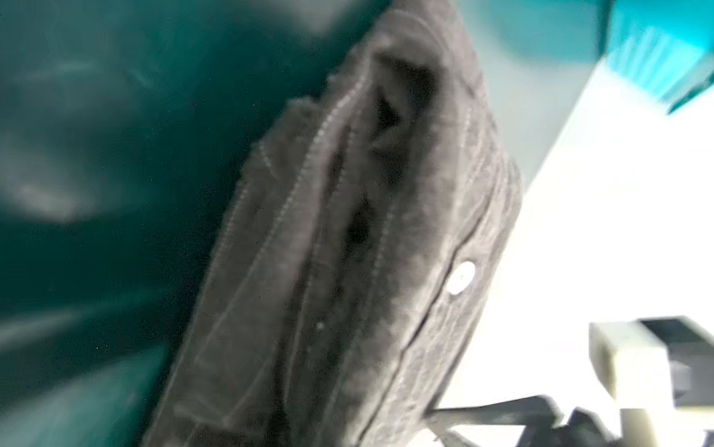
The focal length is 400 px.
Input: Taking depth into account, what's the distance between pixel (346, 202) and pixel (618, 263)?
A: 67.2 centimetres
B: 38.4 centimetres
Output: A
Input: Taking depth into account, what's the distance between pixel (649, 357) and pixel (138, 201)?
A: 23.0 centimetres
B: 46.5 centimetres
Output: A
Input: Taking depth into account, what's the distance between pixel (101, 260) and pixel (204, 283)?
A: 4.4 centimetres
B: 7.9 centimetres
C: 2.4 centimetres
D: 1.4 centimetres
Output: C
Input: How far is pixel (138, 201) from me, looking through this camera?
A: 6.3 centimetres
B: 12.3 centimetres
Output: A
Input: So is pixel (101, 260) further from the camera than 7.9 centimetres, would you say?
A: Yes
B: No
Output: B
